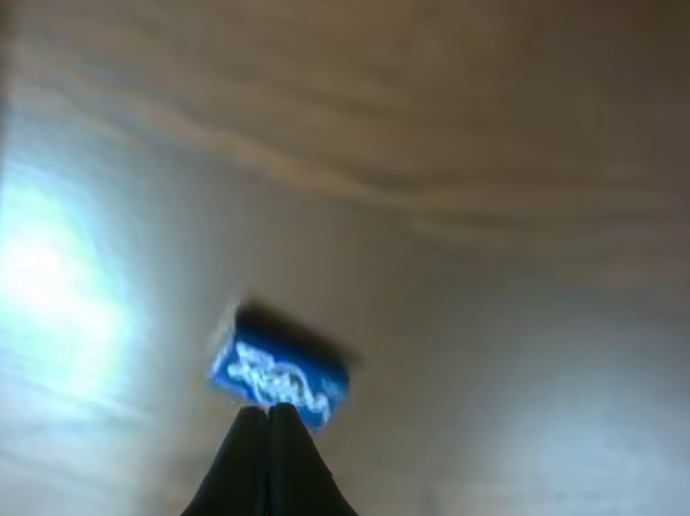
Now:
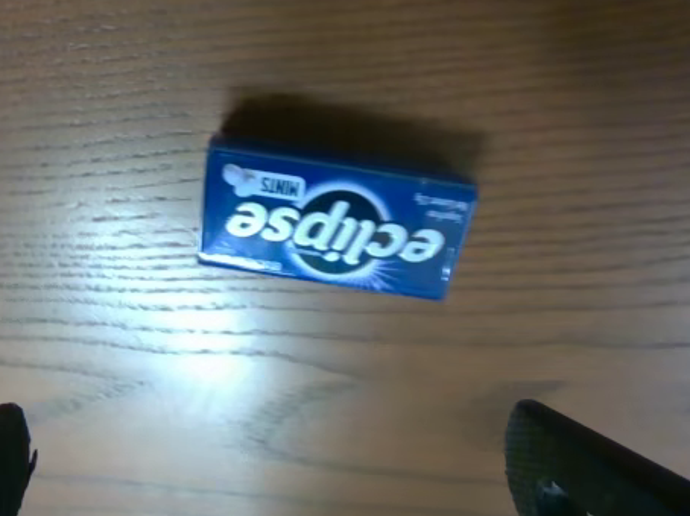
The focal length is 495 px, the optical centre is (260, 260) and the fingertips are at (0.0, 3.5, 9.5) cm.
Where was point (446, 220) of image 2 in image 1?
[332, 394]
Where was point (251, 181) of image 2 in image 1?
[248, 351]
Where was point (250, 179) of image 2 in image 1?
[248, 350]
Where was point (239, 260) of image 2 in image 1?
[228, 385]
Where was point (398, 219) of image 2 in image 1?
[310, 387]
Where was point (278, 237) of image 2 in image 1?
[251, 380]
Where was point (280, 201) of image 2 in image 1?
[258, 364]
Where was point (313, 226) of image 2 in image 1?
[269, 379]
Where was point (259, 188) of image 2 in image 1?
[251, 356]
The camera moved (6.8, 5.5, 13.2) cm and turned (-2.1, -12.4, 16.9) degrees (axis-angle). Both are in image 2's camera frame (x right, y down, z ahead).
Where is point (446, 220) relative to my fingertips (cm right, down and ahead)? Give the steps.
Same point in image 1: (332, 394)
Lens distortion: small
With the camera's turn undone = (332, 394) rotated by (2.1, 12.4, -16.9) degrees = (480, 339)
Disparity in y = 339 − 220 = 119 px
Pixels from centre = 339 − 260 = 79 px
Depth = (focal length × move down − pixels from centre × move ahead) / disparity = (495 × 5.5 − 79 × 13.2) / 119 = (2722.5 − 1042.8) / 119 = 1679.7 / 119 = 14.1 cm
Right of the camera = (x − centre x) × depth / focal length = (446 − 260) × 14.1 / 495 = 5.3 cm
Down from the camera = (y − centre y) × depth / focal length = (220 − 260) × 14.1 / 495 = -1.1 cm
Offset = (right, down, depth) − fingertips = (5.3, -1.1, 14.1) − (0.0, 3.5, 9.5) = (5.3, -4.6, 4.6) cm
Would closing now pinch that exact spot? no
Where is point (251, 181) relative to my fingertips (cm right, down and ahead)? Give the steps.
Same point in image 1: (248, 351)
Lens distortion: small
With the camera's turn undone = (248, 351) rotated by (2.1, 12.4, -16.9) degrees = (380, 318)
Disparity in y = 318 − 181 = 137 px
Pixels from centre = 318 − 260 = 58 px
Depth = (focal length × move down − pixels from centre × move ahead) / disparity = (495 × 5.5 − 58 × 13.2) / 137 = (2722.5 − 765.6) / 137 = 1956.9 / 137 = 14.3 cm
Right of the camera = (x − centre x) × depth / focal length = (251 − 260) × 14.3 / 495 = -0.3 cm
Down from the camera = (y − centre y) × depth / focal length = (181 − 260) × 14.3 / 495 = -2.3 cm
Offset = (right, down, depth) − fingertips = (-0.3, -2.3, 14.3) − (0.0, 3.5, 9.5) = (-0.3, -5.8, 4.8) cm
Would closing now pinch that exact spot? no
